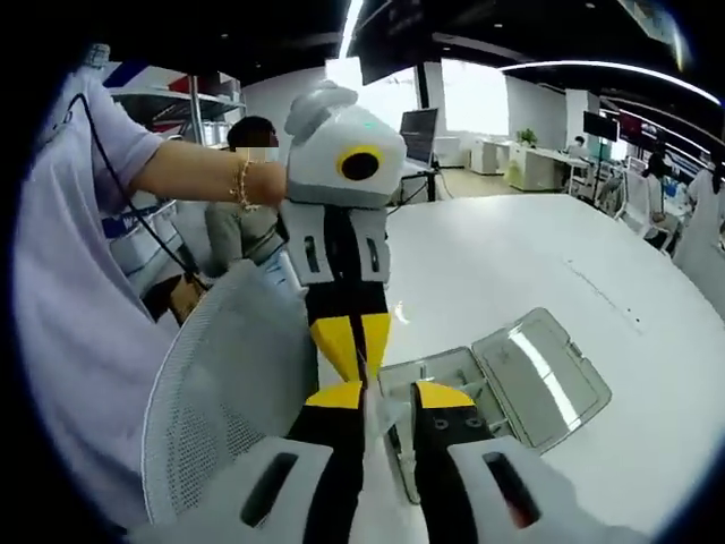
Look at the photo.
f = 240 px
Prompt: Is the gap between the camera and the point at (410, 328) smaller than 20 centimeters? (yes/no)
Response: No

Prompt: Relative to the camera, is the point at (295, 143) farther off than the box seen at (499, 385)? (yes/no)
Response: No

Prompt: how far between the box seen at (499, 385) and the point at (397, 101)
Response: Looks like 469.2 centimeters.

Prompt: What's the camera's distance to the point at (459, 177)?
Response: Depth: 397.6 centimeters.

Prompt: Report the depth value at the point at (426, 305).
Response: That's 40.4 centimeters.

Prompt: Estimate, in the real 3D scene, the distance from the point at (297, 317) to the point at (482, 320).
Response: They're about 29.9 centimeters apart.

Prompt: Please report the distance between the lens and the point at (397, 101).
Response: 352.6 centimeters.

Prompt: Compute the depth of the point at (297, 317) in camera coordinates.
Response: It's roughly 36.5 centimeters from the lens.

